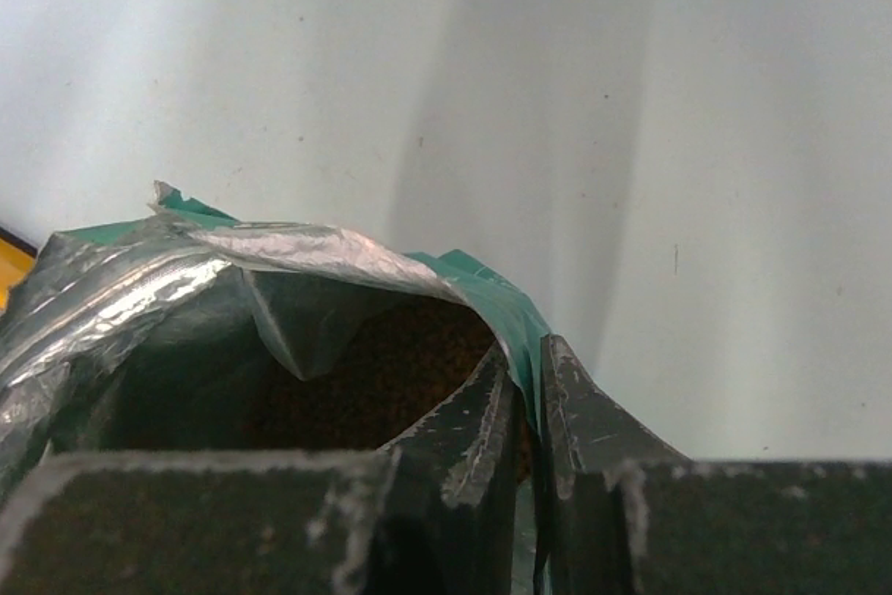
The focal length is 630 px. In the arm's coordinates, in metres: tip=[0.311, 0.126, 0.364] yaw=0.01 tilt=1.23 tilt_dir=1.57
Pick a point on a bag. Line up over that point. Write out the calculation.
Bag: at (163, 308)
Going straight down, the gripper lands at: (524, 452)
Offset right in the picture ≈ -0.083 m
Offset up in the picture ≈ 0.006 m
Picture right, in the arm's axes = (cos(yaw), sin(yaw)) = (cos(0.01), sin(0.01)) = (1.000, 0.010)
Picture up, in the arm's axes = (-sin(yaw), cos(yaw)) = (-0.010, 1.000)
Move = offset right * picture right + offset up * picture up = -0.083 * (1.000, 0.010) + 0.006 * (-0.010, 1.000) = (-0.083, 0.005) m
Target = tip + move = (0.311, 0.126) + (-0.083, 0.005) = (0.228, 0.131) m
Distance to move = sqrt((-0.083)^2 + 0.005^2) = 0.083 m
Already lined up (within 0.02 m)? 0.083 >= 0.02, so no
